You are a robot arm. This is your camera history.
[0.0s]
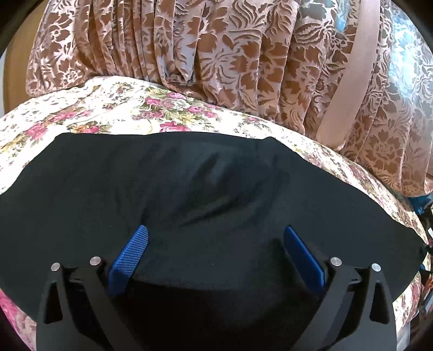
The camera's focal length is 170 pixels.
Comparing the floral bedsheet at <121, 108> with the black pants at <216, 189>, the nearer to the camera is the black pants.
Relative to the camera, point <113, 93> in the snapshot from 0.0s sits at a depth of 12.6 in.
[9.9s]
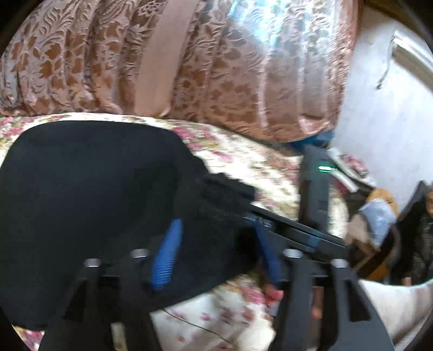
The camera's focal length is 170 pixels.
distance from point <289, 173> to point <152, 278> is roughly 23.9 in
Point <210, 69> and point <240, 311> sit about 23.7 in from each other.
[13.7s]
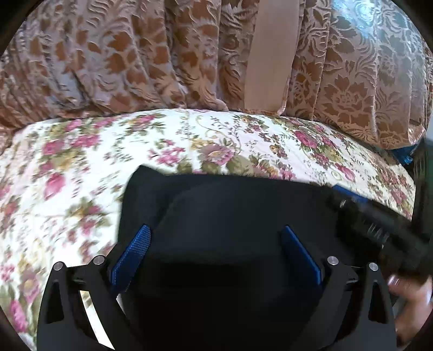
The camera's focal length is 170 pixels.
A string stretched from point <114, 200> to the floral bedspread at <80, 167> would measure 4.5 in.
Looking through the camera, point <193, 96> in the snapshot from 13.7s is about 14.9 in away.
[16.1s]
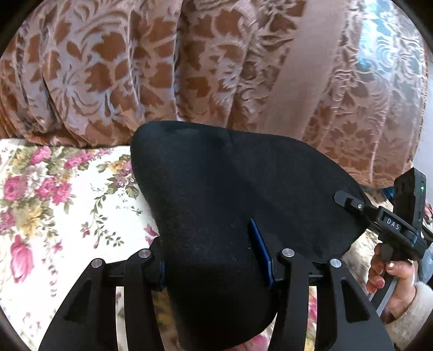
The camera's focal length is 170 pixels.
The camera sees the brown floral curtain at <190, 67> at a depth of 8.7 in.
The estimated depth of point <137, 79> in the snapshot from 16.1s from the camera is 8.1 in.
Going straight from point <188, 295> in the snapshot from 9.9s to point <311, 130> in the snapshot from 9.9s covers 30.7 in.
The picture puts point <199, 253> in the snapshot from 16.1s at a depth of 3.5 in.
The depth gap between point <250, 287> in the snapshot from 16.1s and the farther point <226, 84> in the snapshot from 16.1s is 5.8 in.
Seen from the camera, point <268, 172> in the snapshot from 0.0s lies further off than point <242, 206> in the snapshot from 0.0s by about 1.3 in.
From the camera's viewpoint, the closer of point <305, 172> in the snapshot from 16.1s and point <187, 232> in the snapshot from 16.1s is point <187, 232> in the snapshot from 16.1s.
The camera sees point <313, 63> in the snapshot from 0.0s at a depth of 11.9 in.
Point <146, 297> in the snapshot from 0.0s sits 2.9 in from the camera.
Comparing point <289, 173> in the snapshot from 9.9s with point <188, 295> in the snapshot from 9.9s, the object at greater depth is point <289, 173> in the snapshot from 9.9s.
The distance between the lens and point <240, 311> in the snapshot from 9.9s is 5.0 in.
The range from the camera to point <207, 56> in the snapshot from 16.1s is 7.8 in.
